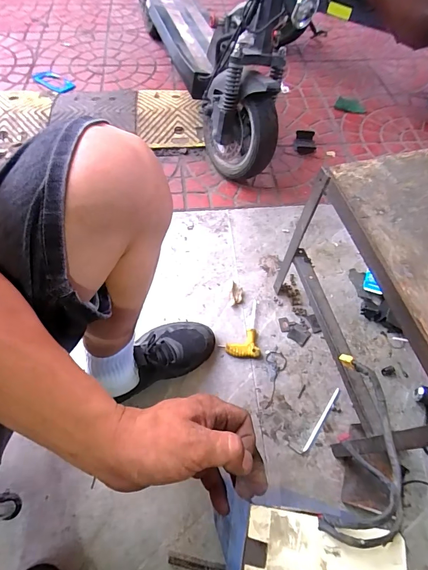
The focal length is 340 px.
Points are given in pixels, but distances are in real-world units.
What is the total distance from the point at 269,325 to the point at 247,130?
1.651 ft

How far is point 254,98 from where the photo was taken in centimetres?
75.8

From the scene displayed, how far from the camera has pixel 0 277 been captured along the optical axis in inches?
11.38

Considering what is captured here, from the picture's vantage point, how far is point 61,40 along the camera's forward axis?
1.330 metres

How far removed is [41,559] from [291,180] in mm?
971

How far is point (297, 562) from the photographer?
0.269 meters

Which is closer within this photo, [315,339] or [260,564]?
[260,564]

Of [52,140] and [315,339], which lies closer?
[52,140]

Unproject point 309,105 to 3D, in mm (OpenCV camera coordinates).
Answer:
(322, -605, 1164)

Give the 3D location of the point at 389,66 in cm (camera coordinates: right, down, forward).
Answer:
(68.8, -85.7, 135.0)

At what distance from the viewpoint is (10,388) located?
25.9 cm

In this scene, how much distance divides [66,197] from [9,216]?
54 mm

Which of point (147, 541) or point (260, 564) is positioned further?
point (147, 541)

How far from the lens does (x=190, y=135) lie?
3.361 ft

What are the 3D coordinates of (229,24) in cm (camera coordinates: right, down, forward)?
(3.6, -60.9, 80.6)

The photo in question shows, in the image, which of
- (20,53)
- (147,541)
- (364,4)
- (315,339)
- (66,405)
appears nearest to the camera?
(66,405)

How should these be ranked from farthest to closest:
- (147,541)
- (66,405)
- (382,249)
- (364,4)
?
(364,4) > (147,541) > (382,249) > (66,405)

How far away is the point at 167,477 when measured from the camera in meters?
0.256

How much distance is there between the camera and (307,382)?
2.304ft

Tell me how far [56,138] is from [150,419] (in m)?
0.236

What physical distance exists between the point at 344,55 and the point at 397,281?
1.405m

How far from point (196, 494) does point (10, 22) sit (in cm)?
179.4

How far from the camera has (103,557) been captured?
0.563m
